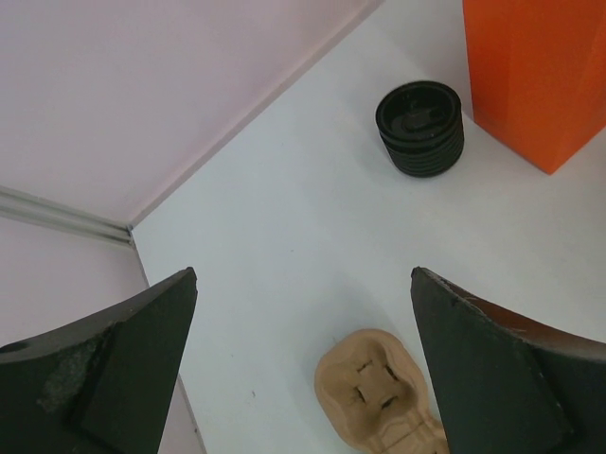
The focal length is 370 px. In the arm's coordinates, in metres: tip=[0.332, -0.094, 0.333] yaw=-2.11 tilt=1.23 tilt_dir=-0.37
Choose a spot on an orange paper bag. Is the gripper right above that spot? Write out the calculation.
Orange paper bag: at (535, 51)
Going straight down, the gripper lands at: (429, 321)
Offset right in the image ~ 0.125 m
Offset up in the image ~ 0.186 m
Image right, in the arm's axes = (cos(yaw), sin(yaw)) = (cos(-2.11), sin(-2.11)) = (-0.513, -0.858)
Image up, in the arm's axes = (-sin(yaw), cos(yaw)) = (0.858, -0.513)
Move = offset right * image right + offset up * image up = 0.125 * (-0.513, -0.858) + 0.186 * (0.858, -0.513) = (0.095, -0.203) m
Goal = tip + move = (0.332, -0.094) + (0.095, -0.203) = (0.427, -0.297) m
Length of the move = sqrt(0.095**2 + (-0.203)**2) = 0.224 m
Lined up (within 0.02 m)? 0.224 >= 0.02, so no
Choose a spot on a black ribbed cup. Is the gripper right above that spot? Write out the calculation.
Black ribbed cup: at (419, 120)
Going straight down, the gripper lands at: (429, 321)
Offset right in the image ~ 0.023 m (measured in the arm's xy plane; from this camera angle, the point appears left of the landing spot)
Offset up in the image ~ 0.219 m
Image right, in the arm's axes = (cos(yaw), sin(yaw)) = (cos(-2.11), sin(-2.11)) = (-0.513, -0.858)
Image up, in the arm's axes = (-sin(yaw), cos(yaw)) = (0.858, -0.513)
Move = offset right * image right + offset up * image up = 0.023 * (-0.513, -0.858) + 0.219 * (0.858, -0.513) = (0.176, -0.132) m
Goal = tip + move = (0.332, -0.094) + (0.176, -0.132) = (0.508, -0.226) m
Length of the move = sqrt(0.176**2 + (-0.132)**2) = 0.220 m
Lined up (within 0.02 m)? 0.220 >= 0.02, so no
